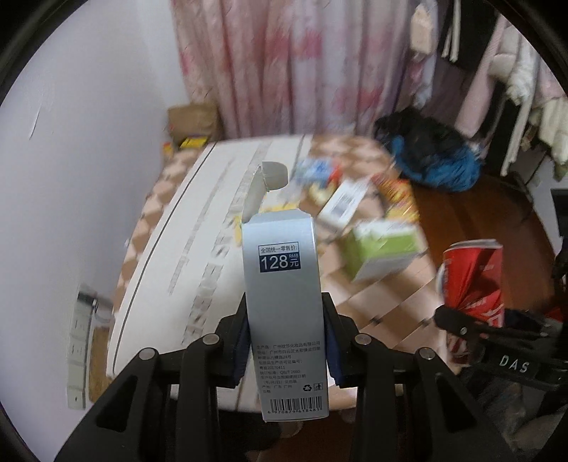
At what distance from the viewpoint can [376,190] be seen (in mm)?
398

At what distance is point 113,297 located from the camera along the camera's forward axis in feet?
2.046

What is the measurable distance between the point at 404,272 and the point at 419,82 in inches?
40.14

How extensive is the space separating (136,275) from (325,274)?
329 mm

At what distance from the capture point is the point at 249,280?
0.090m

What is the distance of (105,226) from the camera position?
610 millimetres

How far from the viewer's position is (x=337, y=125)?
101.1cm

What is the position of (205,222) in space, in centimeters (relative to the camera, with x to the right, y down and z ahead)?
(-14.5, -3.3, 37.7)

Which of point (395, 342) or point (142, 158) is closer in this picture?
point (395, 342)

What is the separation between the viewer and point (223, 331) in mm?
84

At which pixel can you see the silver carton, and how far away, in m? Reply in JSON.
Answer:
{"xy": [284, 306], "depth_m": 0.086}

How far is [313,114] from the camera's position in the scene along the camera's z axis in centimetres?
104.1

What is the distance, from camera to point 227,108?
2.664ft

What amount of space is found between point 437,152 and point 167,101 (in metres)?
1.440

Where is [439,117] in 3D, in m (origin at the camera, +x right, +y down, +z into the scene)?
(1.029, -0.827, 1.006)

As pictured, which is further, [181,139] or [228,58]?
[181,139]

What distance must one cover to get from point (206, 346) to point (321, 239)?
294mm
